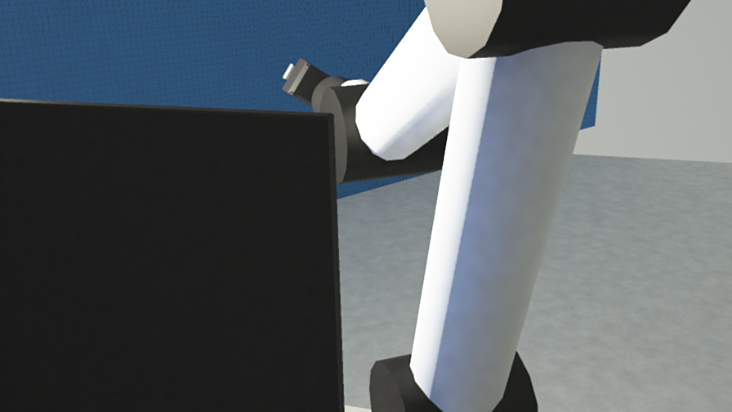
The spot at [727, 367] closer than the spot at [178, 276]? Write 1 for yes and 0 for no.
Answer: 0
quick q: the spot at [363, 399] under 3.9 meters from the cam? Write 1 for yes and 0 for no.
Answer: 1
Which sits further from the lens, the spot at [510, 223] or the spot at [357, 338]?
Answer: The spot at [357, 338].
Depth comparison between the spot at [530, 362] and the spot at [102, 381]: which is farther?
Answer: The spot at [530, 362].
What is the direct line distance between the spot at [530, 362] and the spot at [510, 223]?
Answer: 2.16 meters.
